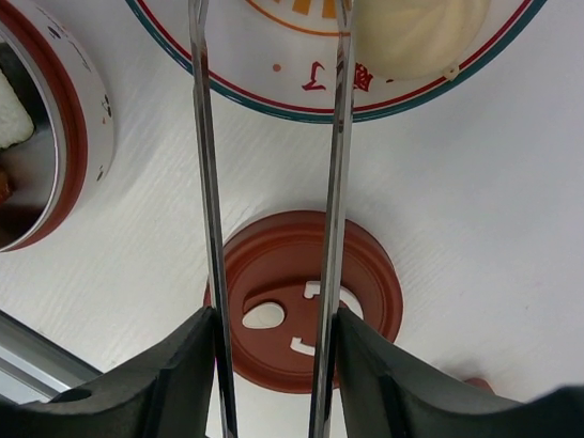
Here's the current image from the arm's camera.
Measured only along the gripper's pointing direction, how far away from the fingertips is the plate @ (271, 47), in mm?

115

Can you confirm the jaws are lined up with the plate @ (271, 47) to within 30 mm? (yes/no)

No.

